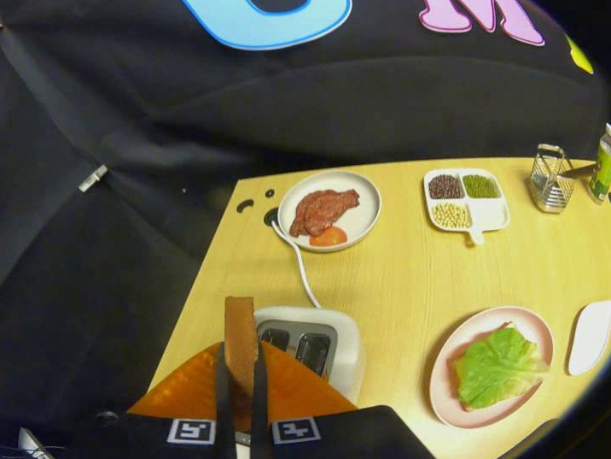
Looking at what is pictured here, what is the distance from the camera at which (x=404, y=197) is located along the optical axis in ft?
1.756

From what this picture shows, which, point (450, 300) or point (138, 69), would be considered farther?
point (138, 69)

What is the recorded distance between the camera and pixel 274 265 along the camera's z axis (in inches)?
19.98

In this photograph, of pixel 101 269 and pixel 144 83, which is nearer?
pixel 144 83

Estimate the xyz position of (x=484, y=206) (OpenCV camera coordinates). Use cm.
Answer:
(33.5, -4.8, 43.8)

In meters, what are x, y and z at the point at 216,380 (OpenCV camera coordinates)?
(-0.033, 0.071, 0.094)

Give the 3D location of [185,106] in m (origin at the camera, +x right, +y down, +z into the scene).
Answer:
(-0.261, -0.331, 0.546)

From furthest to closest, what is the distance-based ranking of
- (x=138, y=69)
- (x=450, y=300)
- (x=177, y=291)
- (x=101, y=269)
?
(x=177, y=291)
(x=101, y=269)
(x=138, y=69)
(x=450, y=300)

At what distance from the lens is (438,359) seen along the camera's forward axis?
0.303 meters

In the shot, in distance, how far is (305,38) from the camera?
1.279 feet

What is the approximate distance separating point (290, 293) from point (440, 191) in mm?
358

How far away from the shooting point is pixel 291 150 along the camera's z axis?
25.70 inches

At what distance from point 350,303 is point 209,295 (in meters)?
0.264

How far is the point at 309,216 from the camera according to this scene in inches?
20.99

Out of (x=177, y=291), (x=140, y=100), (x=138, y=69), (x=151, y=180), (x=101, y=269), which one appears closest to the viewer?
(x=138, y=69)

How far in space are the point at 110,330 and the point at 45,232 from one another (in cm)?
37.1

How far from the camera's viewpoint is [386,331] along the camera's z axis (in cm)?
37.0

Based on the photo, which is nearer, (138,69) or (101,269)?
(138,69)

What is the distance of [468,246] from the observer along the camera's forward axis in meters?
0.418

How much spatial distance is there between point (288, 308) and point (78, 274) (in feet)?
2.136

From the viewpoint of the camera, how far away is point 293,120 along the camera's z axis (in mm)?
575

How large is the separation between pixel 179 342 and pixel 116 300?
0.389 m

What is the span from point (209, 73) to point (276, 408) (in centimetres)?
61.4
